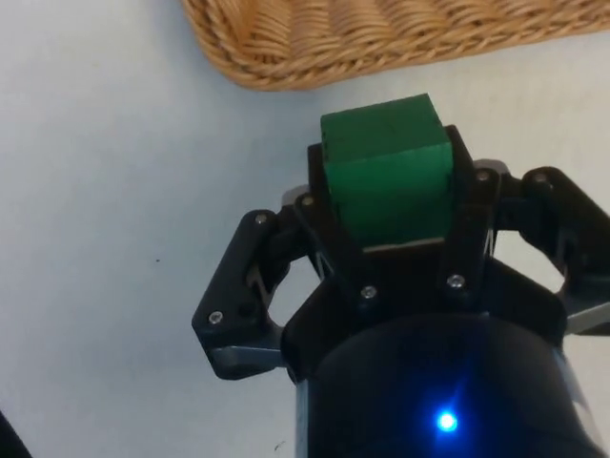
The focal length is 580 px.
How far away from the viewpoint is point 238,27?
270mm

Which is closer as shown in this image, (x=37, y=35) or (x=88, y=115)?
(x=37, y=35)

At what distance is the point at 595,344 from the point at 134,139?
381 mm

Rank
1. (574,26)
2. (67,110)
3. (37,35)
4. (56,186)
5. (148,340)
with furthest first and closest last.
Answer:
(148,340) > (56,186) > (67,110) > (37,35) > (574,26)

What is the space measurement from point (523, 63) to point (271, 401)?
326 mm

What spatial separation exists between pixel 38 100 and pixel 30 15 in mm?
48

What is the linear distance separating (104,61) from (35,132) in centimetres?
6.5

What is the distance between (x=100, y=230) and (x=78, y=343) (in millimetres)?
111

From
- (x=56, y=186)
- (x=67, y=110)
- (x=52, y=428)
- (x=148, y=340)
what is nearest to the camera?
(x=67, y=110)

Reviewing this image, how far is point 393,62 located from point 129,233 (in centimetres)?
21.9

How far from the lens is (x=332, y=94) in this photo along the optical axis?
34.4 centimetres

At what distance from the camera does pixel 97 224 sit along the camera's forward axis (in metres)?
0.39

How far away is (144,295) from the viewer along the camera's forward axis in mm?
427

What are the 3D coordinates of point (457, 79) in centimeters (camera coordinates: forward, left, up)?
(34.1, -8.8, 9.3)

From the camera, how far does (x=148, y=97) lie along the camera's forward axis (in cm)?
34.3

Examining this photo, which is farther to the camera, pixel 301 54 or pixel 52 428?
pixel 52 428

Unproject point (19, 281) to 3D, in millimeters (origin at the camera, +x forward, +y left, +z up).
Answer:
(417, 205, -30)

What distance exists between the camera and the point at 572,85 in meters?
0.34

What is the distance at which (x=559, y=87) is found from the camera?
346 mm

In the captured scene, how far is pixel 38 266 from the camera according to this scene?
16.13 inches

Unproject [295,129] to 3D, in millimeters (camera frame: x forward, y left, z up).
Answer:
(356, 7, 68)

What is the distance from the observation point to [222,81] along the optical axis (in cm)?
33.8

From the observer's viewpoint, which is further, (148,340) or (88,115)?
(148,340)
